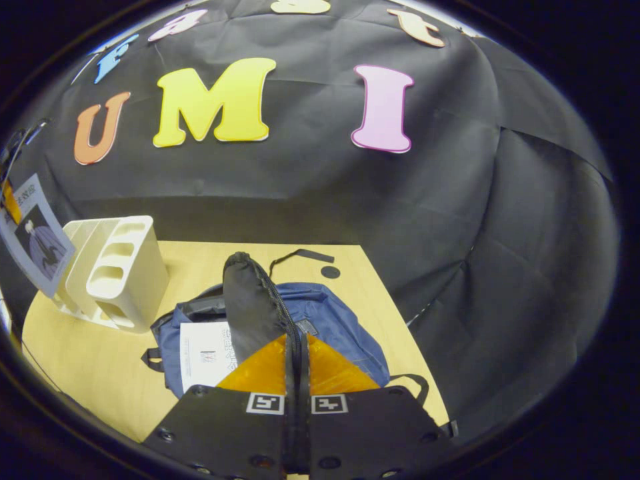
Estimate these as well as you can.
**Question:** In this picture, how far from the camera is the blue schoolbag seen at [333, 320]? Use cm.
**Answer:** 41.2

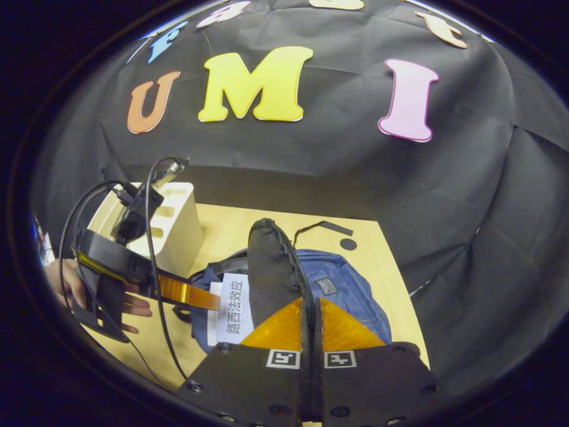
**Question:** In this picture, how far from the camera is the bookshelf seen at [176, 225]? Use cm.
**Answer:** 41.8

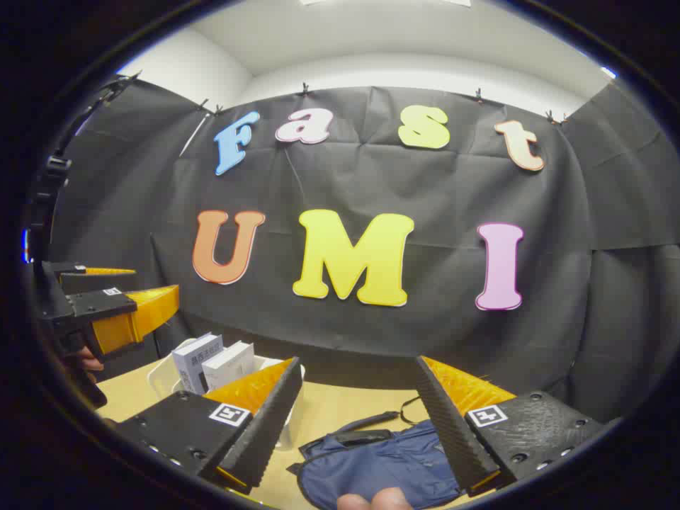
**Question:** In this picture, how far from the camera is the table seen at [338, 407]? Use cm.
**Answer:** 57.0

